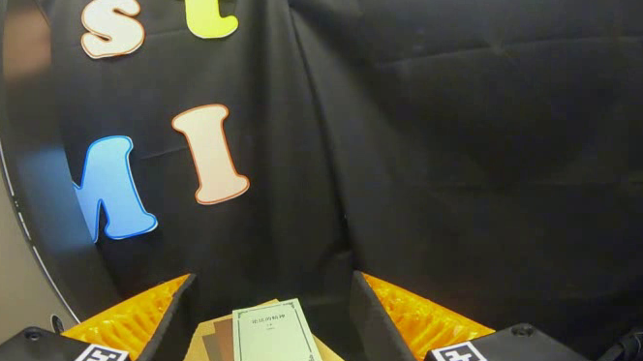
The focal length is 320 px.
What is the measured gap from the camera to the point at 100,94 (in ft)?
2.083

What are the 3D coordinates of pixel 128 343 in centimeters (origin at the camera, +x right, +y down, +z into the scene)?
(-6.3, 6.8, 7.8)

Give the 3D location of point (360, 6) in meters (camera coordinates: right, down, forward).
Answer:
(0.137, -0.577, 0.774)

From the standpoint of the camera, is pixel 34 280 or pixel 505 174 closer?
pixel 34 280

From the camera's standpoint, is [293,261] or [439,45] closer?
[439,45]

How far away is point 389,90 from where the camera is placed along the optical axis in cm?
81.1

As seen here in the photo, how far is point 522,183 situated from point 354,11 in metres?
0.717

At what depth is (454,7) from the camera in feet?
2.042

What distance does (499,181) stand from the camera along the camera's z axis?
695 millimetres

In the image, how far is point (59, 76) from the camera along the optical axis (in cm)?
54.6

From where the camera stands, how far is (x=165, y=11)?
0.720 m

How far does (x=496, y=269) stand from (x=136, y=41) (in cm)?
126.7

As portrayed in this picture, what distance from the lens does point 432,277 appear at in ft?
2.816

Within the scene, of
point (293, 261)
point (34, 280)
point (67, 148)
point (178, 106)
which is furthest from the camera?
point (293, 261)

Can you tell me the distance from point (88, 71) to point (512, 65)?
43.12 inches

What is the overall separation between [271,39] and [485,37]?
664 mm

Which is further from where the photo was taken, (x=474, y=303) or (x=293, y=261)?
(x=293, y=261)

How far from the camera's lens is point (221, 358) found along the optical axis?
58.9cm

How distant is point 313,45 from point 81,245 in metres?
0.884

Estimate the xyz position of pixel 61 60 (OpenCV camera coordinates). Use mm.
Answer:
(-685, -352, 540)

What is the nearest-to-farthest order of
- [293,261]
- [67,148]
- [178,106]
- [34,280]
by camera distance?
1. [34,280]
2. [67,148]
3. [178,106]
4. [293,261]

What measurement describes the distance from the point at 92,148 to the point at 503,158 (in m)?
1.045

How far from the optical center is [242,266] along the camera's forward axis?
91.9 centimetres
